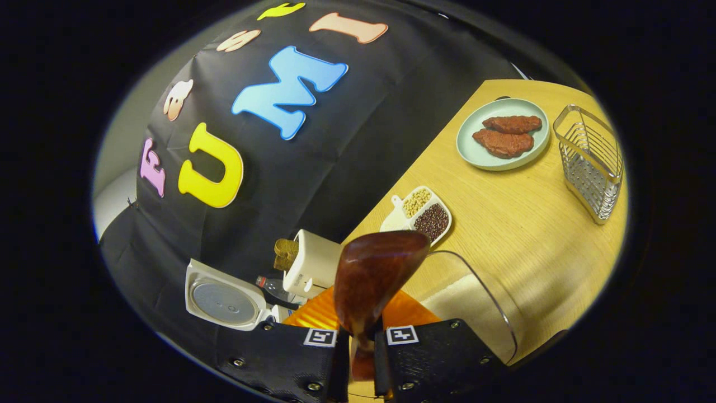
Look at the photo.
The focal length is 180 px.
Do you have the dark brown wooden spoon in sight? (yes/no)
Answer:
Yes.
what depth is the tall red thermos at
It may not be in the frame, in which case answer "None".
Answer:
None
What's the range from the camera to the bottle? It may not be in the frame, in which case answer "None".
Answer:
About 34.7cm.
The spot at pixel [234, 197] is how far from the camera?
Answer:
About 55.0cm.
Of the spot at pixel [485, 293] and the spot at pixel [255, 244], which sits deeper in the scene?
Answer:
The spot at pixel [255, 244].
